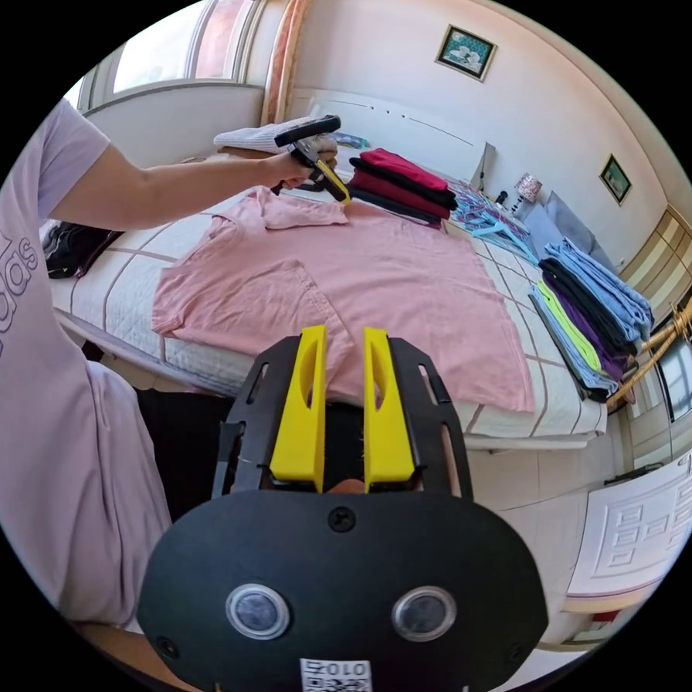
Operator: Where along the depth axis is the point at (261,283), counting from the camera in centimeters?
Robot: 32.4 cm.
Operator: camera to the point at (268,195) distance pls
I need it in centimeters.
Robot: 48.8 cm.
Operator: Tell me which of the point at (349,401) and the point at (439,295) is more distant from the lens.
Robot: The point at (439,295).
Operator: I'd like the distance from the camera to the point at (510,204). I need it in centimeters.
Robot: 157.6 cm.
Operator: What's the distance from my viewpoint to the point at (290,230) in centimeters?
Robot: 42.3 cm.
Operator: How far apart are the point at (290,230) and the point at (261,283) in real space, point to point in centimeters?
Robot: 17.8 cm.
